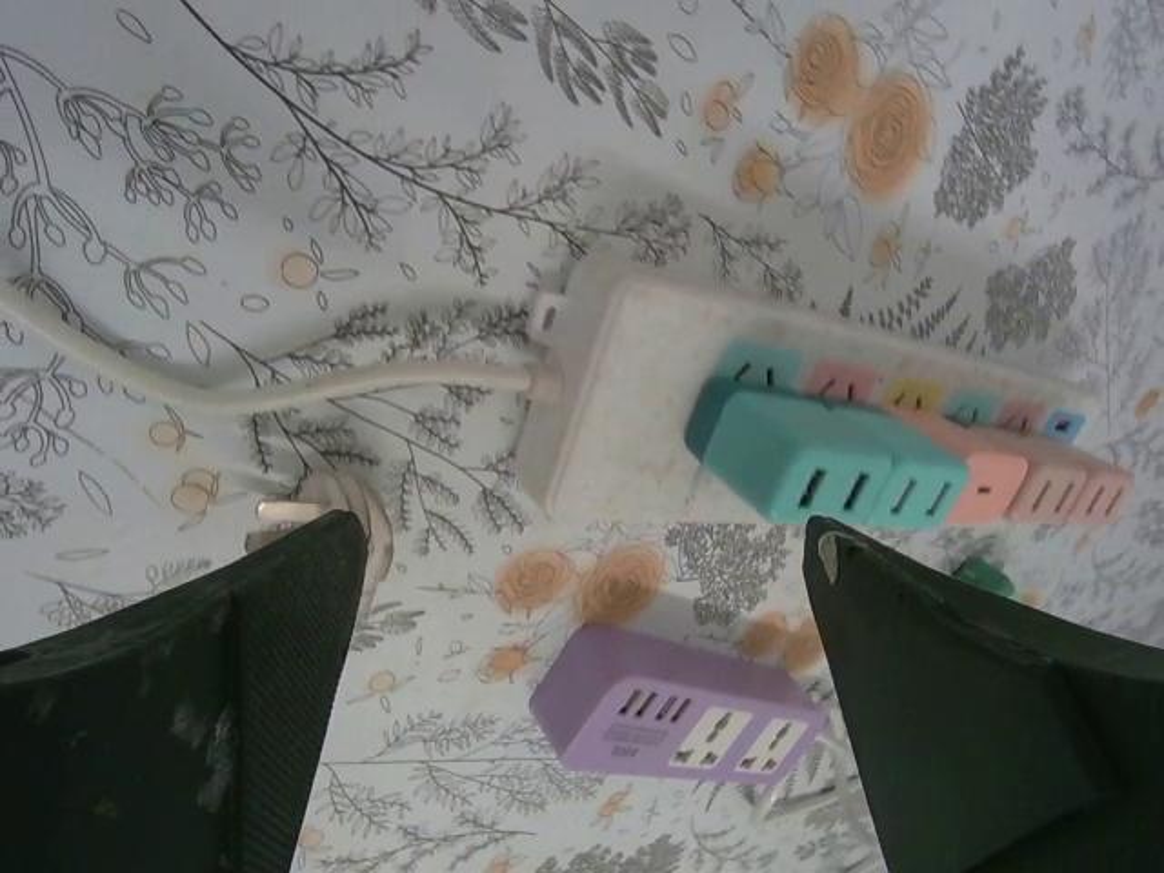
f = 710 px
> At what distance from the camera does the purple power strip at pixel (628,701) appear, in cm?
The purple power strip at pixel (628,701) sits about 27.8 centimetres away.
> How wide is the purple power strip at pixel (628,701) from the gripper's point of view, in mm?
I'd say 56 millimetres.
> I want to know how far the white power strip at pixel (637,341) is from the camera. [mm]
I'd estimate 201 millimetres.
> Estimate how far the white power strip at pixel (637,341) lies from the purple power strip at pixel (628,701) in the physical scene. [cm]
Estimated: 15.1 centimetres.
